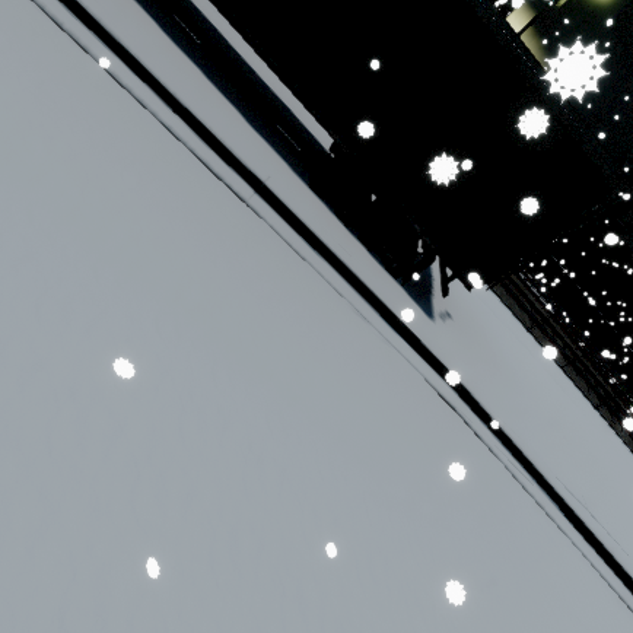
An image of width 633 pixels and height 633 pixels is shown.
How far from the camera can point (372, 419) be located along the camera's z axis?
549 cm

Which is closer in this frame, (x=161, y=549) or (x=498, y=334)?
(x=161, y=549)

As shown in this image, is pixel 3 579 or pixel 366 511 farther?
pixel 366 511

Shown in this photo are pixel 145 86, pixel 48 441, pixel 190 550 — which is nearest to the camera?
pixel 48 441

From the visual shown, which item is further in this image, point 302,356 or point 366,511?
point 302,356

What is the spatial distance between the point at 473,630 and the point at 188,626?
3.13m

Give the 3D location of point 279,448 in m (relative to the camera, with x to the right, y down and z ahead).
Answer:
(-0.32, 1.11, 4.11)

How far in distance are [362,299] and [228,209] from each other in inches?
97.5

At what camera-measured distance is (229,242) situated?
5.41 meters

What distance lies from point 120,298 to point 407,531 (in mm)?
3490

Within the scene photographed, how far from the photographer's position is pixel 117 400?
10.6ft

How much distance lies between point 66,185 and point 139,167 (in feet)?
3.60

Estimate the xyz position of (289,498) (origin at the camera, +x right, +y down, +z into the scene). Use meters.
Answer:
(-0.22, 1.44, 3.87)

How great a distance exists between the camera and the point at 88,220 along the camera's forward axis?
12.9 ft

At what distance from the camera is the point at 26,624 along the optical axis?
7.43 ft

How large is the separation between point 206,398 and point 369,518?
76.1 inches

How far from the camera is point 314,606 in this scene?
3.47m

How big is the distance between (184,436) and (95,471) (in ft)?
2.31

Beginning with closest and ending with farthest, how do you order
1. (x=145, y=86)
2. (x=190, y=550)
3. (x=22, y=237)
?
(x=190, y=550) < (x=22, y=237) < (x=145, y=86)

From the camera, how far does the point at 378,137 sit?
7165 millimetres

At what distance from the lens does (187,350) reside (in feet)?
13.0

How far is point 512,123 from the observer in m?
6.68

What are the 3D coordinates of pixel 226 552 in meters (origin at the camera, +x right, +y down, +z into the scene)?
(-0.59, 1.53, 3.20)
